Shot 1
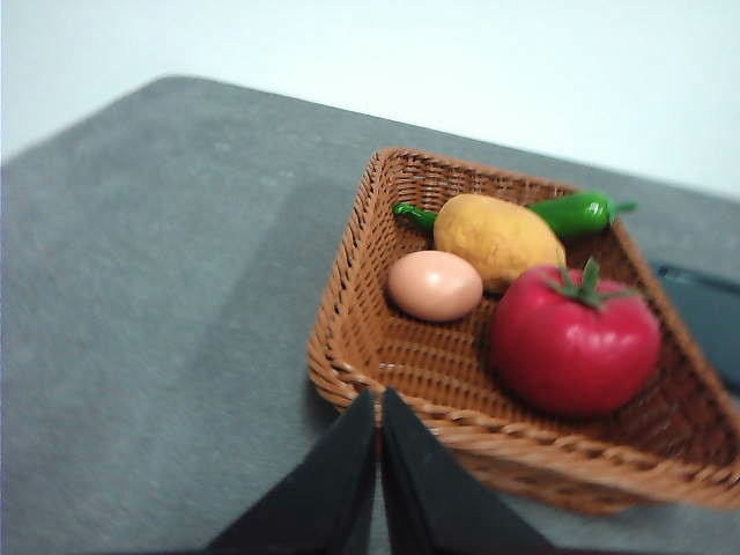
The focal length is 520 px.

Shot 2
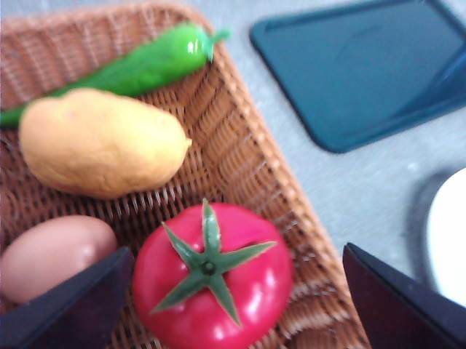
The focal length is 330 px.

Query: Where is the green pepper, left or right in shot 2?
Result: left
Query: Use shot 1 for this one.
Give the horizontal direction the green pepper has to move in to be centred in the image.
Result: left
